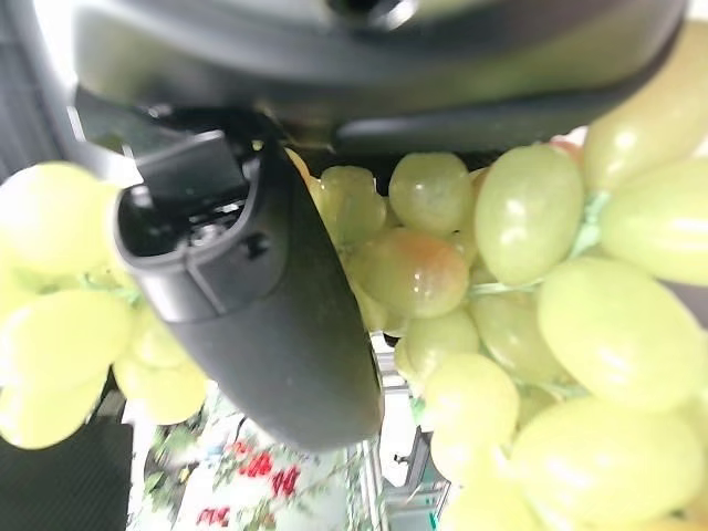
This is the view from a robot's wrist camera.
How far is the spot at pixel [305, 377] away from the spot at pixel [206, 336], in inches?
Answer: 0.9 inches
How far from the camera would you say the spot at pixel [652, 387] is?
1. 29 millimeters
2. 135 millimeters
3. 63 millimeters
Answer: 3
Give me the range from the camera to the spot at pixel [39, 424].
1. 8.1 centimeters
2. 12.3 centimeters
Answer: 1
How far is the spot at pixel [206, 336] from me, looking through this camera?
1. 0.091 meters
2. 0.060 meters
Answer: 2
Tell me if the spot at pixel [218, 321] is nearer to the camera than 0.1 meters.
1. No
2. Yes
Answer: 2
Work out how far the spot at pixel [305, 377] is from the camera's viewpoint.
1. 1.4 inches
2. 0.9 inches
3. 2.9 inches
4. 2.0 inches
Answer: 3
